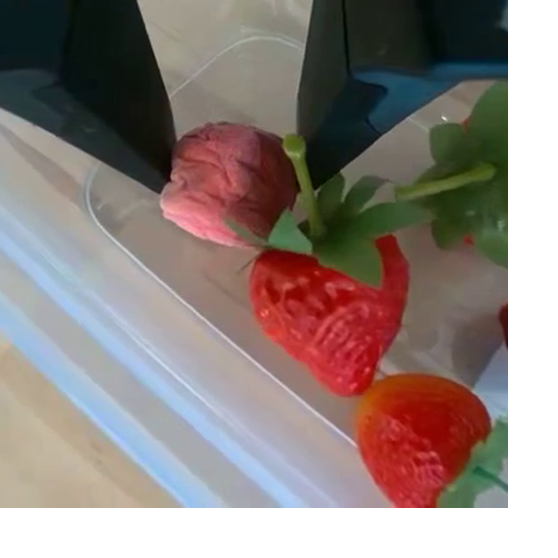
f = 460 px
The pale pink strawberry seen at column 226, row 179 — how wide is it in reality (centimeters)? 2.6 centimeters
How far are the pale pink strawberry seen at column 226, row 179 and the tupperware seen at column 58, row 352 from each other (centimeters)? 5.6 centimeters
